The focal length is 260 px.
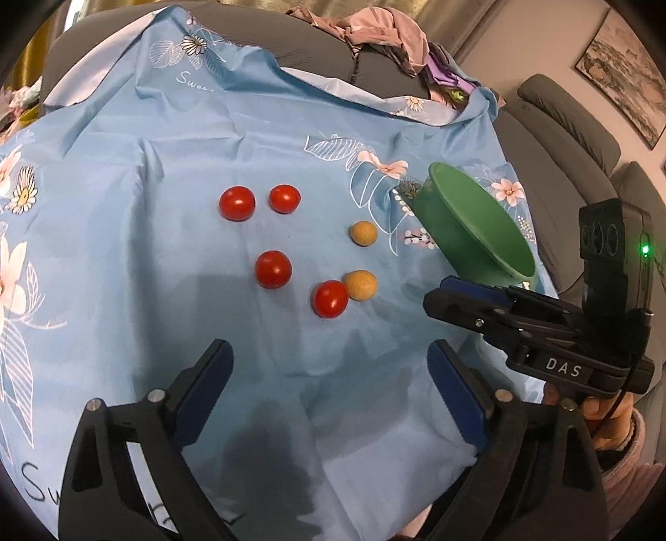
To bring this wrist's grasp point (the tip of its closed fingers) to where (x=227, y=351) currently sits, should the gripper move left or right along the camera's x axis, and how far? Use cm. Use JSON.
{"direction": "left", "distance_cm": 4.7}

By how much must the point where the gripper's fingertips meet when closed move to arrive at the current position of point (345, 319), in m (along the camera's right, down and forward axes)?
(0.010, 0.003, 0.071)

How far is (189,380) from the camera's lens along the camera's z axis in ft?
0.241

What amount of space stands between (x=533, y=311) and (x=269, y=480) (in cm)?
20.6

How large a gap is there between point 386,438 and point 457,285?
0.122 metres

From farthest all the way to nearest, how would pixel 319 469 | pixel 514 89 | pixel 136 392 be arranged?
1. pixel 514 89
2. pixel 319 469
3. pixel 136 392

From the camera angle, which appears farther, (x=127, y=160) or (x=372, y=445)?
(x=127, y=160)

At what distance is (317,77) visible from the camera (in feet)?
1.494

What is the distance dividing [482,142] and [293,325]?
0.861 m

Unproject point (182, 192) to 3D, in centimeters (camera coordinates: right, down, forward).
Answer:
(-14.3, -7.5, 20.3)

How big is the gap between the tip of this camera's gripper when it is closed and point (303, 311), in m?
0.065

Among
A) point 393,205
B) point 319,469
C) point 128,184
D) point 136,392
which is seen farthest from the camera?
point 393,205

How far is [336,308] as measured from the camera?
18.6cm

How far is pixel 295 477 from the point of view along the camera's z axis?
10.0 centimetres

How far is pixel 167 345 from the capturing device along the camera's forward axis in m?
0.128

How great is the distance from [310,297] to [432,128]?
0.654 metres

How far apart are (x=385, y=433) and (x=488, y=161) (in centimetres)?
86.5

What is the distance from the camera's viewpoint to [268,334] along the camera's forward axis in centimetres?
16.8

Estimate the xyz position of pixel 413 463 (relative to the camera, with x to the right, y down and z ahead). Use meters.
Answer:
(0.055, 0.133, 0.134)

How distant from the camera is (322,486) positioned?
0.106m

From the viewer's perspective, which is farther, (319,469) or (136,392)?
(319,469)

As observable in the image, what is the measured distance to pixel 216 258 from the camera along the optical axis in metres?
0.184

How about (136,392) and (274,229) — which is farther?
(274,229)

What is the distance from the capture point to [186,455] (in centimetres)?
8.3

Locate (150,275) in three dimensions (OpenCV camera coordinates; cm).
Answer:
(-12.8, 0.3, 14.5)

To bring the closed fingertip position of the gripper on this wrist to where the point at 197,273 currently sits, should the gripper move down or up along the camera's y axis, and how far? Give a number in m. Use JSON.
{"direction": "up", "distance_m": 0.034}

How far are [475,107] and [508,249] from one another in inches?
21.92
